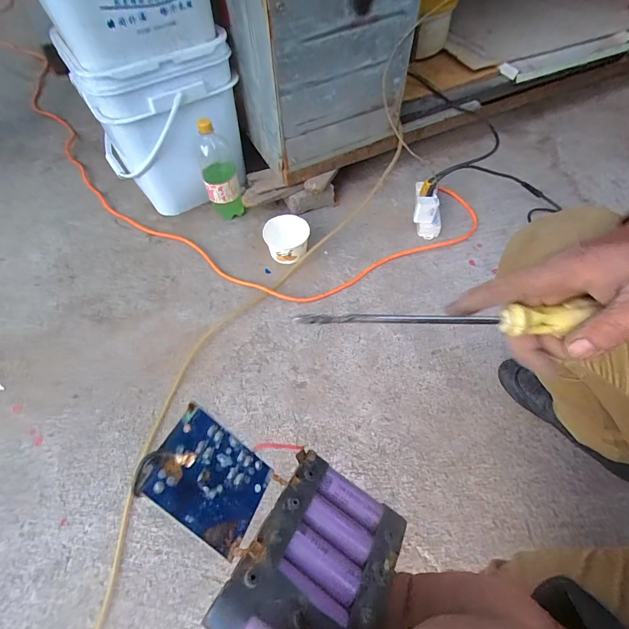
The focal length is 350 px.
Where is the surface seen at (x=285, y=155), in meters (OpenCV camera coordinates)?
(-0.063, -0.346, 0.760)

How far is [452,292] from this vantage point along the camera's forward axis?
0.757m

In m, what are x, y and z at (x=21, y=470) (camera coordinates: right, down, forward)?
(-0.497, 0.266, 0.592)

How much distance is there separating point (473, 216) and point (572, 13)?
0.979 meters

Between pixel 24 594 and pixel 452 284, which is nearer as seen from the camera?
pixel 24 594

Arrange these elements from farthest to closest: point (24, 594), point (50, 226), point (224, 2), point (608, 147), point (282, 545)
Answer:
point (608, 147), point (50, 226), point (224, 2), point (24, 594), point (282, 545)

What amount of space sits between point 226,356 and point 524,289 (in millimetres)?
565

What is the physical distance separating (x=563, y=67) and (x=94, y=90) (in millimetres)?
1242

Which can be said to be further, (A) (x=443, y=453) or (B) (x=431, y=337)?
(B) (x=431, y=337)

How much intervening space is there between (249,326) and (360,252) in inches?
12.42

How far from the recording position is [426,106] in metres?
0.936

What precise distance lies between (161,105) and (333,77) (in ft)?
1.132

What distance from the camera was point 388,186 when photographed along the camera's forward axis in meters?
0.935

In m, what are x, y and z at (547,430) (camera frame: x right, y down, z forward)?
(0.399, 0.199, 0.597)

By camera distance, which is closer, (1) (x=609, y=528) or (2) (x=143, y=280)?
(1) (x=609, y=528)

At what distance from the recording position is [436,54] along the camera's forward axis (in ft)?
3.336

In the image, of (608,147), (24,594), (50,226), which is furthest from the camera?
(608,147)

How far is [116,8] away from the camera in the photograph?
56.7 cm

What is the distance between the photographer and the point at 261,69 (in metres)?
0.702

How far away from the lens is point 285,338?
715 mm

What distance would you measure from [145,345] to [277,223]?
381 mm

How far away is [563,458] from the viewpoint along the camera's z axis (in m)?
0.570

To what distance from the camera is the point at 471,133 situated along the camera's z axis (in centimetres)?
100.4
